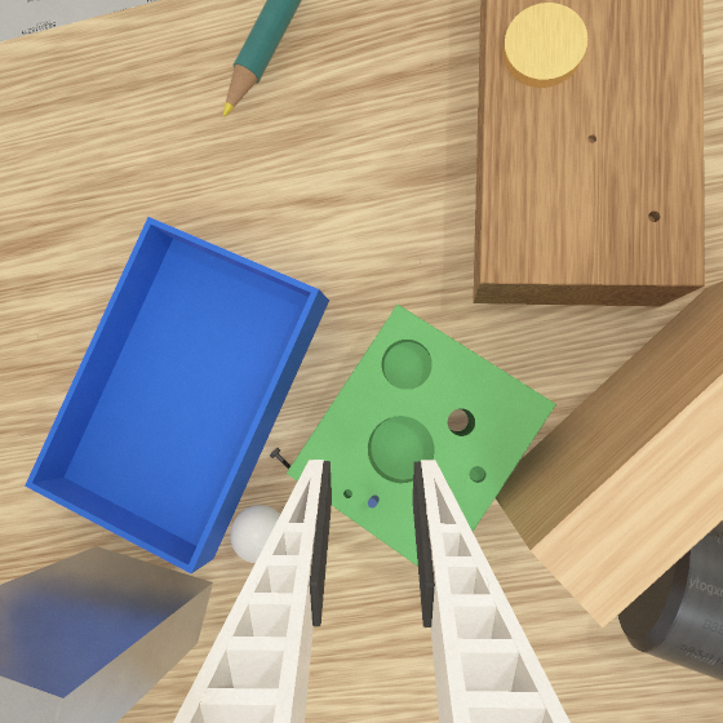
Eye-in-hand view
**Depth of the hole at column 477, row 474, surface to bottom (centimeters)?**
0.9 centimetres

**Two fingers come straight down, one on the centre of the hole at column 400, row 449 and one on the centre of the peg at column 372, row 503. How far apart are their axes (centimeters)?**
2.7 centimetres

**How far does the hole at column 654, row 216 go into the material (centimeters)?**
0.7 centimetres

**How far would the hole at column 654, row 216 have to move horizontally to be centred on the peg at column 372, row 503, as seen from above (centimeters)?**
19.5 centimetres

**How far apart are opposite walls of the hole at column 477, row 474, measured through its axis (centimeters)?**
0.8 centimetres

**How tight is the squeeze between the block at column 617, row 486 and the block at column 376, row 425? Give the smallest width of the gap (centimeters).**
0.5 centimetres

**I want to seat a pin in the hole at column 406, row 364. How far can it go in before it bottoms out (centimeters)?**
1.3 centimetres

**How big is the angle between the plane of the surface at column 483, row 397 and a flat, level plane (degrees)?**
0 degrees

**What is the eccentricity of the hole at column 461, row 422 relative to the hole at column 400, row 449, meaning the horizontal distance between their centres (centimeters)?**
3.2 centimetres

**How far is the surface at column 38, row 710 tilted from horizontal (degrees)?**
0 degrees

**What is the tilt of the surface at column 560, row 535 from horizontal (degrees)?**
1 degree

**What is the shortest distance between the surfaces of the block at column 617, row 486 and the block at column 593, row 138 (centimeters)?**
1.0 centimetres

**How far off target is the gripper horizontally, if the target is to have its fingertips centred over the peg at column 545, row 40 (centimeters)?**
21.4 centimetres

